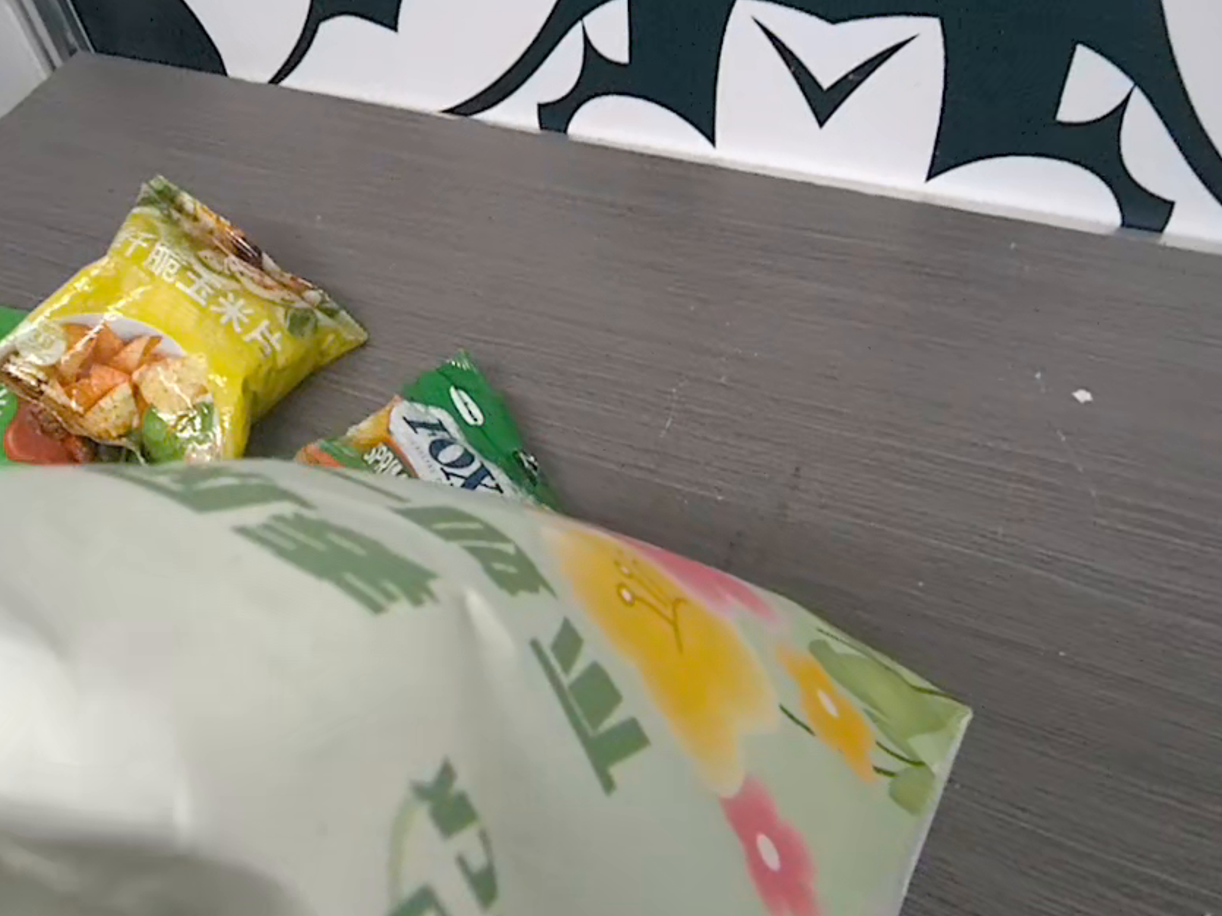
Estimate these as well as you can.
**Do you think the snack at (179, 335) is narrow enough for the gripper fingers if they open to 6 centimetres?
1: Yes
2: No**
2: No

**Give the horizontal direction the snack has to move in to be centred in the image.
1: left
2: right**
2: right

